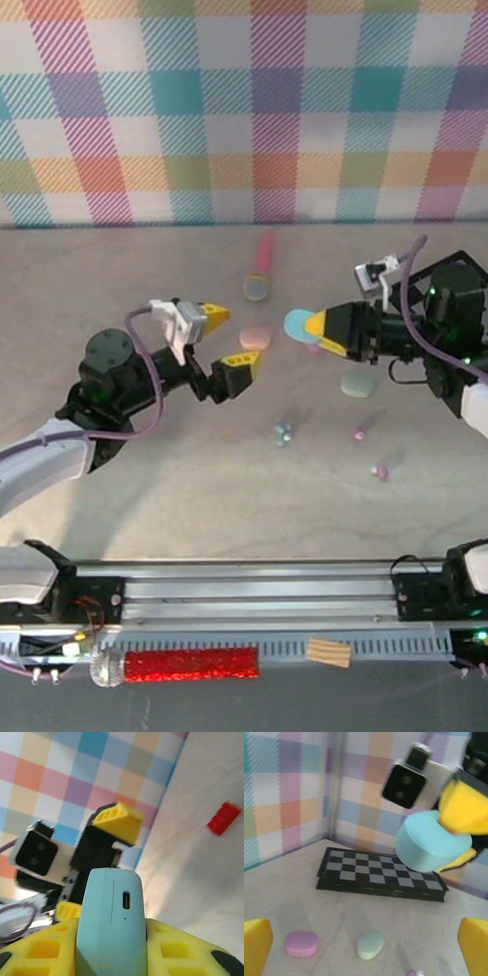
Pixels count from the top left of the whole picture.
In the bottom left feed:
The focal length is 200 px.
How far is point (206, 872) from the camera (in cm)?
42.7
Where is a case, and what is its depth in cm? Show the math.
Position in the image: (110, 925)
Edges: (79, 921), (144, 921)
Apparent size = 144 - 79 = 65 px
Actual size ≈ 2.5 cm
Depth = focal length * actual size / apparent size = 200 * 2.5 / 65 = 7.7 cm
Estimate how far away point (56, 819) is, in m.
0.74
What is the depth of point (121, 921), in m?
0.07
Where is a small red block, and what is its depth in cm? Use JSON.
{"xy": [223, 817], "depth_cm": 39.6}
